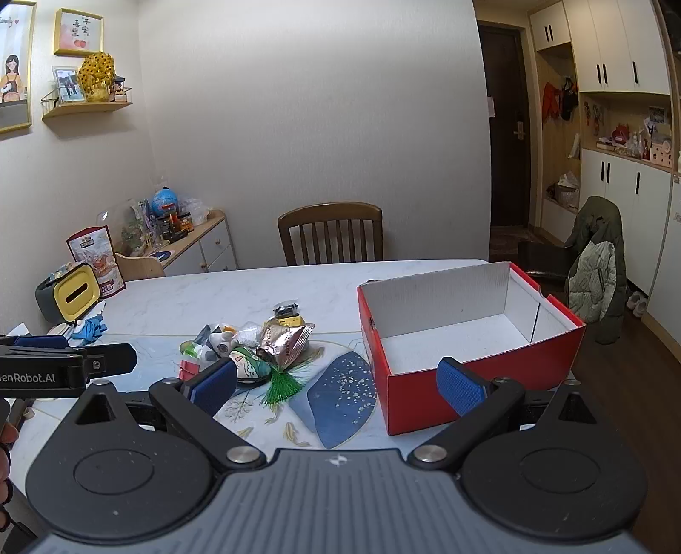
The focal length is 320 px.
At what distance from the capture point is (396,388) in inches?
12.60

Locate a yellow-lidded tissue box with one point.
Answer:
(75,294)

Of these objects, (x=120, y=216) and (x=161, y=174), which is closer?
(x=120, y=216)

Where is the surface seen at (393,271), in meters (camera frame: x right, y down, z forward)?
(0.135, -0.031, 0.754)

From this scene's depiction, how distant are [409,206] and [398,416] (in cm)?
120.2

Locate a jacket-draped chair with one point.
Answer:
(596, 264)

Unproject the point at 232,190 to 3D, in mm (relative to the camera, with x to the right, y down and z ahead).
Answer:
(-499, -447, 1408)

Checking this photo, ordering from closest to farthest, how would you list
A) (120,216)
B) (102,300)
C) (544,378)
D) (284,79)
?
(544,378), (102,300), (120,216), (284,79)

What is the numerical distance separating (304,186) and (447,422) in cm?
123.2

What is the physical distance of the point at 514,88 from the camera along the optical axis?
2277 millimetres

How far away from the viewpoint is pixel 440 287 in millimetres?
509

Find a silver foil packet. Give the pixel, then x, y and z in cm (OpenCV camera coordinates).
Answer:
(285, 339), at (-8.2, 8.6, 49.7)

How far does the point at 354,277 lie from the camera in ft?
2.476

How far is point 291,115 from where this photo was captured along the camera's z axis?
124.2cm

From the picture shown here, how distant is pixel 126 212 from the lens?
1087 mm

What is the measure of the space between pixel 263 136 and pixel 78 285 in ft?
3.219

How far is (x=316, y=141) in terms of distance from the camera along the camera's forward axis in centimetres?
129.2

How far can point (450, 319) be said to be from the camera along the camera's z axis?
1.757ft

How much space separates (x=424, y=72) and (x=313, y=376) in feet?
4.251
